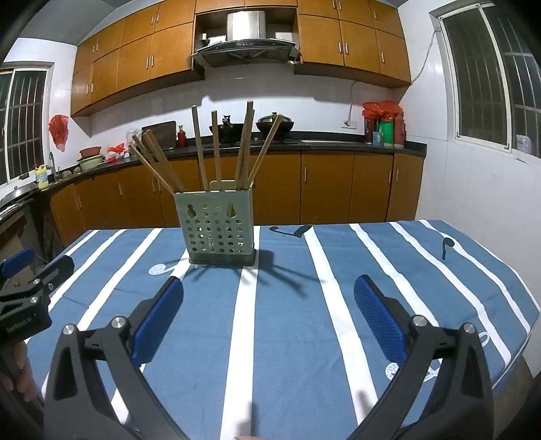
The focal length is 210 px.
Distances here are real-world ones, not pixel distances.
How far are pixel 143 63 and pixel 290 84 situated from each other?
1442mm

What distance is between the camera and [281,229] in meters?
0.509

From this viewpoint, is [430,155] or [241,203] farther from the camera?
[430,155]

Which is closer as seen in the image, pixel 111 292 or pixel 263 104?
pixel 111 292

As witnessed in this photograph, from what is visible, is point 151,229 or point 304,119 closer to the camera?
point 151,229

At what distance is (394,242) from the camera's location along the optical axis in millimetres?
433

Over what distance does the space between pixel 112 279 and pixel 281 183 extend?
52.92 inches

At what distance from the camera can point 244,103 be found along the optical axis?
5.837ft

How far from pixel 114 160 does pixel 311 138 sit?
207.0cm

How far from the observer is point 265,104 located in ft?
5.876

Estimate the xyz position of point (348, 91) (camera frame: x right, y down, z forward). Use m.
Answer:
(0.812, -1.329, 1.724)

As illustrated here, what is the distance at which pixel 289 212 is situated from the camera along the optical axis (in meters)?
1.632

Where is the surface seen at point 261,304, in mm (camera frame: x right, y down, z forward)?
(-11, 122, 286)

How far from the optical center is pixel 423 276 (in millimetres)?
306

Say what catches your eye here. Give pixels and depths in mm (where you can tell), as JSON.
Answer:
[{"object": "chopsticks", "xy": [200, 149]}, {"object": "utensil holder", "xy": [220, 225], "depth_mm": 345}]

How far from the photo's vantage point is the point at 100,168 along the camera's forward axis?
1406mm

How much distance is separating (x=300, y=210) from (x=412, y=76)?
5.856 ft

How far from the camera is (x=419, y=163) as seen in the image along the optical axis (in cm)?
146.5
